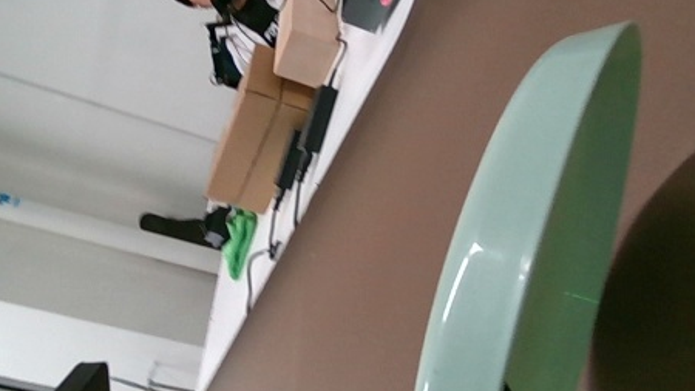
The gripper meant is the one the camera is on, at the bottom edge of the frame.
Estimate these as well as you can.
What's the left-right and up-down distance between where the gripper is pointing and the green plate at (521, 280)?
5.6 centimeters to the right, 3.3 centimeters up
please estimate depth for the green plate at (521, 280)
14.0 centimeters
